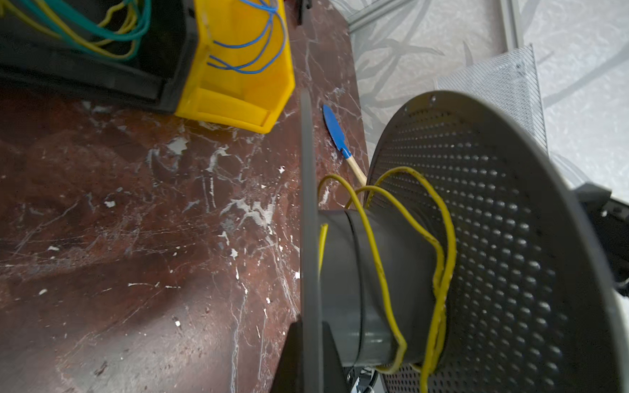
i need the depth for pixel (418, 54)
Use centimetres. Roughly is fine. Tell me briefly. Roughly 69cm.
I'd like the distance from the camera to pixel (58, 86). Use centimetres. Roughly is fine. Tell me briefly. Approximately 15cm.
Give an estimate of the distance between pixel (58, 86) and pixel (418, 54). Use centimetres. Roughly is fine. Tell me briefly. It's about 77cm.
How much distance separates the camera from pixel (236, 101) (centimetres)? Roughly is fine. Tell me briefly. Looks like 25cm.
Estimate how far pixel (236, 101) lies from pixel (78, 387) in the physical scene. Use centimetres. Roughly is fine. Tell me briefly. 25cm
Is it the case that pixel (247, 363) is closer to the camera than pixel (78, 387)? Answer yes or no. no
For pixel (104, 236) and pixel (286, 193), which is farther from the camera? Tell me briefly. Looks like pixel (286, 193).
